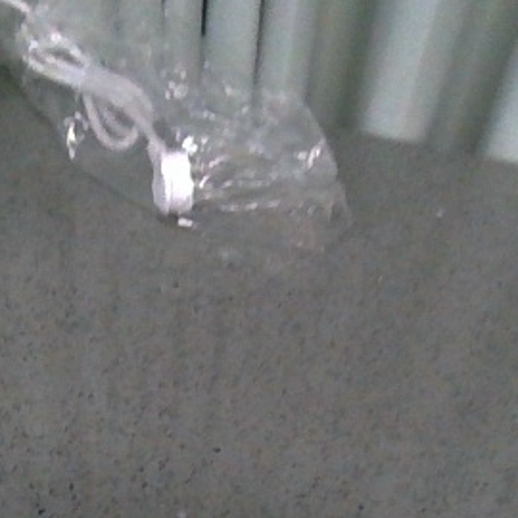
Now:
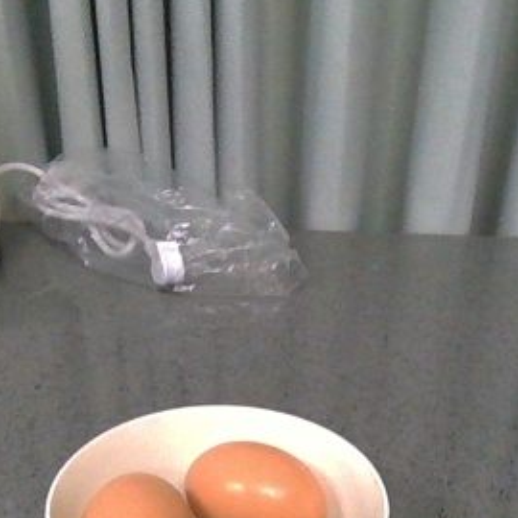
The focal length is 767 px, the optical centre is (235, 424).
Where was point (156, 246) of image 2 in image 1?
[161, 158]
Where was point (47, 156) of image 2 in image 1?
out of view
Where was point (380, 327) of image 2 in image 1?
[432, 323]
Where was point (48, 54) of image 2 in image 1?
out of view
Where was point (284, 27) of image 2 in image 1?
out of view
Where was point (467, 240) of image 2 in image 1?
out of view
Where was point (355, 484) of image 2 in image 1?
out of view
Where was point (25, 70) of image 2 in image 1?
out of view
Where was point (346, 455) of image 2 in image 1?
out of view
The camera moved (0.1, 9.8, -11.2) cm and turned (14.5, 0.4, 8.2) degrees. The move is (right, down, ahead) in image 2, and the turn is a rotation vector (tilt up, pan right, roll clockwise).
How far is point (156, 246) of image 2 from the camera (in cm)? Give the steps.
Match in image 1: (161, 158)
Lens distortion: small
Corrected for the turn = (161, 158) rotated by (-14.5, -0.4, -8.2) degrees = (138, 374)
Shift in y = 374 - 246 = 128 px
Pixels from centre = 374 - 424 = -50 px
Depth = (focal length × move down - pixels from centre × move ahead) / shift = (767 × 9.8 - (-50) × (-11.2)) / 128 = (7516.6 - 560) / 128 = 6956.6 / 128 = 54.3 cm
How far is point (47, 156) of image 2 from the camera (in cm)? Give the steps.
Match in image 1: out of view, so can't triangulate
Depth ≈ 67.7 cm
